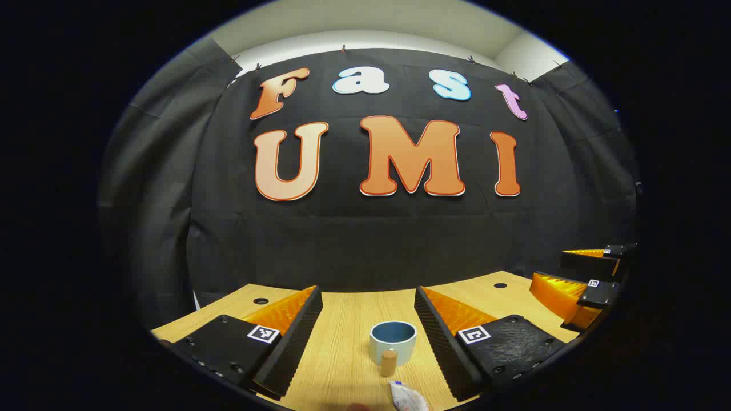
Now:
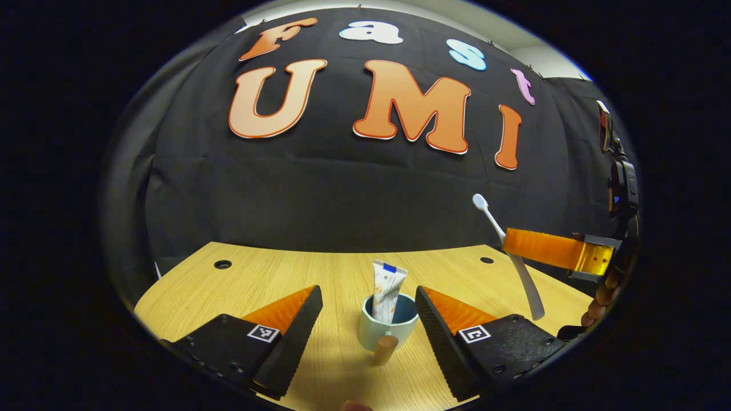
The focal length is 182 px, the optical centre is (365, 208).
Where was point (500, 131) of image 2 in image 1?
[496, 160]
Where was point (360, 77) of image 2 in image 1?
[358, 138]
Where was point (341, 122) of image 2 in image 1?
[349, 183]
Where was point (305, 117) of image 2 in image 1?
[319, 181]
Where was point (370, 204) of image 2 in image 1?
[383, 250]
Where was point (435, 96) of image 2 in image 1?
[426, 143]
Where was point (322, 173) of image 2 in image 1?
[340, 228]
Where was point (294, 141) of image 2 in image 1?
[314, 202]
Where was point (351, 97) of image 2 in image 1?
[354, 160]
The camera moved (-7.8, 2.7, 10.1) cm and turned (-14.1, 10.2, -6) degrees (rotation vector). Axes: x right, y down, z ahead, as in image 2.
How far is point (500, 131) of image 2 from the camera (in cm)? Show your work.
Same point in image 1: (496, 160)
Lens distortion: too large to triangulate
Estimated depth ≈ 56.5 cm
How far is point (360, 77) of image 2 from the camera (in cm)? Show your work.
Same point in image 1: (358, 138)
Lens distortion: too large to triangulate
Estimated depth ≈ 45.3 cm
